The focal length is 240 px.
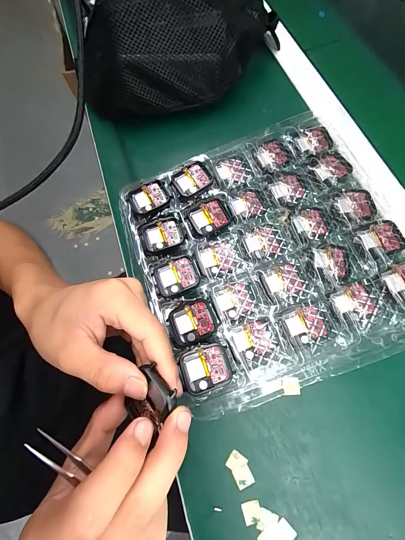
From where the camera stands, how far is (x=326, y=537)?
0.20 m

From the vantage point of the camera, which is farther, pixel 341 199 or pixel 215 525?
pixel 341 199

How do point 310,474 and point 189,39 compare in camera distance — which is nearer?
point 310,474

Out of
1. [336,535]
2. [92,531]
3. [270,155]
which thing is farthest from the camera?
[270,155]

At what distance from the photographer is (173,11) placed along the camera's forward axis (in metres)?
0.27

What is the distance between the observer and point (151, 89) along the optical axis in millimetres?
303

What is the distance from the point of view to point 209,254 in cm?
26.4

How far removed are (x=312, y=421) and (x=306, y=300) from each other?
0.11 metres

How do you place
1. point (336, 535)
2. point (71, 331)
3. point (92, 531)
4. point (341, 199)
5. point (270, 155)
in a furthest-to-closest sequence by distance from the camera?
1. point (270, 155)
2. point (341, 199)
3. point (336, 535)
4. point (71, 331)
5. point (92, 531)

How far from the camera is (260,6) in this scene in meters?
0.32

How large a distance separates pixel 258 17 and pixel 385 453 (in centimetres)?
51.6

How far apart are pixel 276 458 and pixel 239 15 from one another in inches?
19.22

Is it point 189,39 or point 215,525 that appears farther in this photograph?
point 189,39

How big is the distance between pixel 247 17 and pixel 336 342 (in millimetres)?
403

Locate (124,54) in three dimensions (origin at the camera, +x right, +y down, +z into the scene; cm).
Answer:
(-9.1, -24.9, 27.8)

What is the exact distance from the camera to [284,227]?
0.856 feet

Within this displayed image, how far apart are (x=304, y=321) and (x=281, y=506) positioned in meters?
0.16

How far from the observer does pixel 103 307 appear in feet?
0.53

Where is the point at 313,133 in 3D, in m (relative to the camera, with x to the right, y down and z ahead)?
(0.136, -0.167, 0.295)

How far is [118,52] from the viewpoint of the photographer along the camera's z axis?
27.5 centimetres

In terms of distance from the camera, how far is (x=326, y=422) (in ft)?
0.73

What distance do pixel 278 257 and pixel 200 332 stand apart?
0.368ft

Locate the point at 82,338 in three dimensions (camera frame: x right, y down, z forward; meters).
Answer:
(-0.082, 0.047, 0.165)
